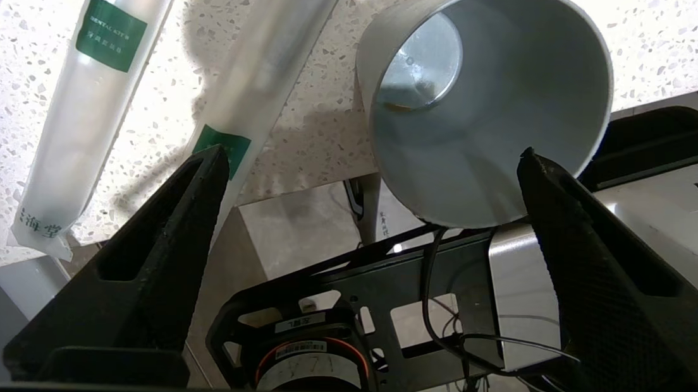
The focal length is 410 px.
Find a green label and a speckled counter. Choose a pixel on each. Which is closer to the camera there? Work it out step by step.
Green label: at (111, 34), depth ≈ 19.6 cm
Speckled counter: at (327, 134), depth ≈ 24.4 cm
Comparison: 19.6 < 24.4
Closer to the camera: green label
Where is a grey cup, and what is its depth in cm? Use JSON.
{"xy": [486, 104], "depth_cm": 20.0}
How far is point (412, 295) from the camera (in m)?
0.33
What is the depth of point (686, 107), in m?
0.40
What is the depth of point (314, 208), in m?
1.38
